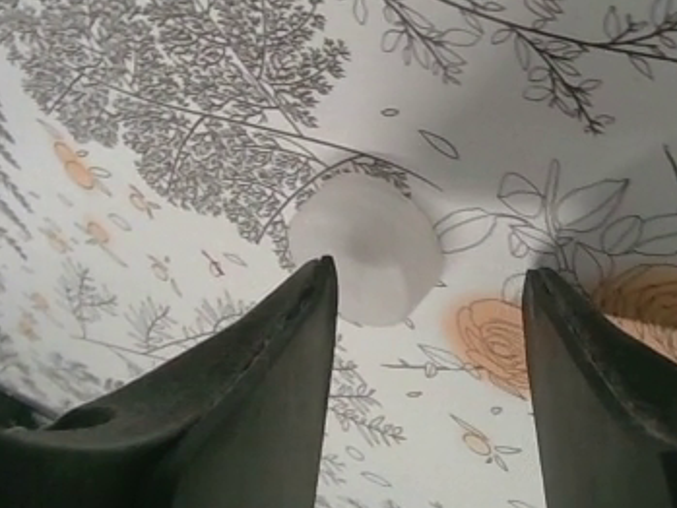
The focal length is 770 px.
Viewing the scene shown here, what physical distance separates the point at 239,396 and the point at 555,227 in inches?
2.89

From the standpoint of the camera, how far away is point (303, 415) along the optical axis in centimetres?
11.6

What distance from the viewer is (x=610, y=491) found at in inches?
2.95

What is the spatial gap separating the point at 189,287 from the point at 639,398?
17.7 centimetres

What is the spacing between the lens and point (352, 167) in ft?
0.524

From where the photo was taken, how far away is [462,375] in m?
0.183

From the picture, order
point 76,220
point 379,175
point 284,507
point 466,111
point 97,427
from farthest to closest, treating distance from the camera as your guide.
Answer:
point 76,220, point 379,175, point 466,111, point 284,507, point 97,427

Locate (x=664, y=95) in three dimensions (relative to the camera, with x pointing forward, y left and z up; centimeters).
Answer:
(10.6, -4.8, 2.3)

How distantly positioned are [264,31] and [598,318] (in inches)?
3.37

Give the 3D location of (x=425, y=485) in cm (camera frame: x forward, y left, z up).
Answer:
(22.9, -2.6, -6.8)

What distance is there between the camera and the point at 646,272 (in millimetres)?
129

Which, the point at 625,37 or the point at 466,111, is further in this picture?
the point at 466,111

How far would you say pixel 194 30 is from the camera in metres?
0.162

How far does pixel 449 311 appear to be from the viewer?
17.0 centimetres

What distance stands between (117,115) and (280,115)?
60 mm

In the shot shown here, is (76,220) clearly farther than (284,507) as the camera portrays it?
Yes

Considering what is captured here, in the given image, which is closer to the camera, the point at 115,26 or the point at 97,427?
the point at 97,427

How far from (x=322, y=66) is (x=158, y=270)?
118 mm

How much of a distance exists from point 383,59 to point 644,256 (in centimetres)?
5.8

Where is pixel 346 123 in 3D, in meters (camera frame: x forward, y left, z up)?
(0.152, -0.002, 0.026)

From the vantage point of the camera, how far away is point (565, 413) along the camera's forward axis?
0.100 m

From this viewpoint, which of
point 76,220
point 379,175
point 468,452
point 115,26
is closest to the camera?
point 379,175

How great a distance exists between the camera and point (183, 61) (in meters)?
0.172
